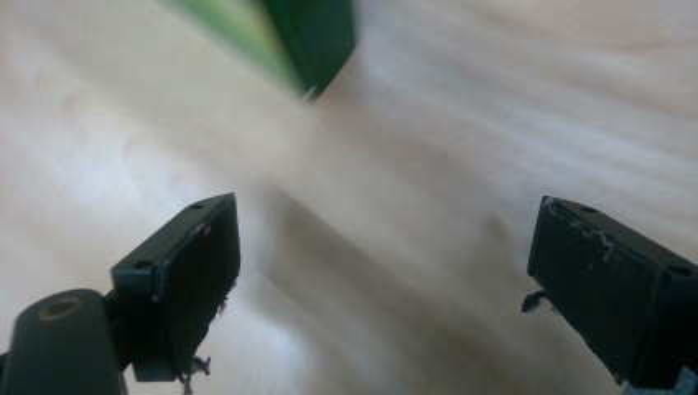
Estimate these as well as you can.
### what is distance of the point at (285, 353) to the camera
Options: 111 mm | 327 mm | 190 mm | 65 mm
111 mm

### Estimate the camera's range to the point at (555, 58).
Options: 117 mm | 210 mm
117 mm

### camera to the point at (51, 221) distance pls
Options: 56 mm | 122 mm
122 mm

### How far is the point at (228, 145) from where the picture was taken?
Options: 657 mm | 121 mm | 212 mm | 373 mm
121 mm

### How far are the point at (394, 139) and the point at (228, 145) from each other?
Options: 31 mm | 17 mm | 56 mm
56 mm

